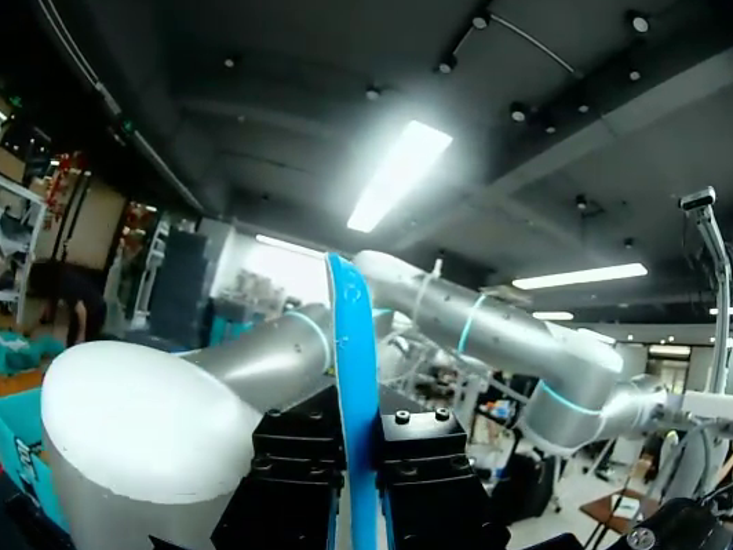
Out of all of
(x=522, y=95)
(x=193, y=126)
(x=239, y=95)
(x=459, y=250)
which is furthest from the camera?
(x=459, y=250)

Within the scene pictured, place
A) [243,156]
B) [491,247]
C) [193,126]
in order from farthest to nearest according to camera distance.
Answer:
[491,247] → [243,156] → [193,126]

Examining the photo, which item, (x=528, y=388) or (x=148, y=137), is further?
(x=148, y=137)

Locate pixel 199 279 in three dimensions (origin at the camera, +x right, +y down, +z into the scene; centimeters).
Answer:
(-101.5, 1.8, 156.3)

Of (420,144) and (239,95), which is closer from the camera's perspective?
(420,144)

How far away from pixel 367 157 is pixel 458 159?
1.181 m

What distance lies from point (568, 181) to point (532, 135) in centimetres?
102.7

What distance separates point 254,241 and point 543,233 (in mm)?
5768

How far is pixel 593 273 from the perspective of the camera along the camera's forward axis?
113.56 inches

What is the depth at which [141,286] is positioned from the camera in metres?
3.009

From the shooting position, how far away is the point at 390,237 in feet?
19.679

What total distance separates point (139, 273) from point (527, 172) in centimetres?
463.9

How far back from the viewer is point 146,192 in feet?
13.569

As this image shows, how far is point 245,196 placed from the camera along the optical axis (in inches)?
227.74

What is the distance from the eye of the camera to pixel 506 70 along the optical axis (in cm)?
165.2

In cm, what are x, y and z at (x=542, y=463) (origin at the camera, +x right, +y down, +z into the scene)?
(123.0, 129.5, 142.8)

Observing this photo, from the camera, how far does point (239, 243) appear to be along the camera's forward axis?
6.184 meters

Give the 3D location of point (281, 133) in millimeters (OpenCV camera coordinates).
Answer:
(-1096, -1863, 3373)

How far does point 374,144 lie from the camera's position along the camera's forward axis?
268.2cm

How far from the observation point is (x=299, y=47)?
1.903 m

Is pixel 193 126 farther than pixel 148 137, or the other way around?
pixel 193 126

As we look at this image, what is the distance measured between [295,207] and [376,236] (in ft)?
5.961

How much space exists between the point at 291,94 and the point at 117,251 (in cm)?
301.2
